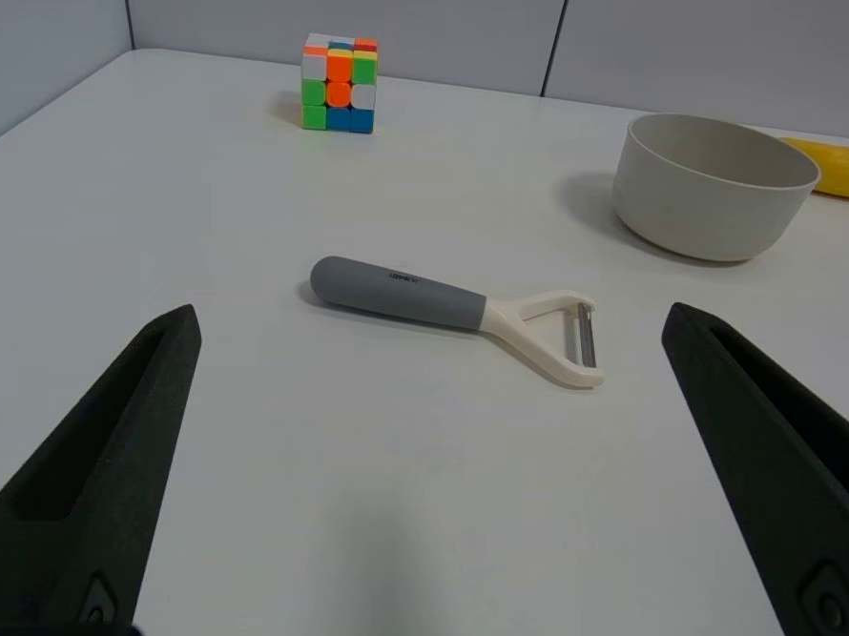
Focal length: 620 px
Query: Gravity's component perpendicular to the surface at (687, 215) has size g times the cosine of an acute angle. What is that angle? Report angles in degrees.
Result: 81
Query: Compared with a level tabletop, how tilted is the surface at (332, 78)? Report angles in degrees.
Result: 88
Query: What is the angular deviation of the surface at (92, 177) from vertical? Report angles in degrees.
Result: 90
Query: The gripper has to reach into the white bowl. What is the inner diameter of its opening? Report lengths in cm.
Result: 10.4
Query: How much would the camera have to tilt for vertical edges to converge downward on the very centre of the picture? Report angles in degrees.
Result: 53
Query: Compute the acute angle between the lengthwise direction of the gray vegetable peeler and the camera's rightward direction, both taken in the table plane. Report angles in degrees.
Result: 7
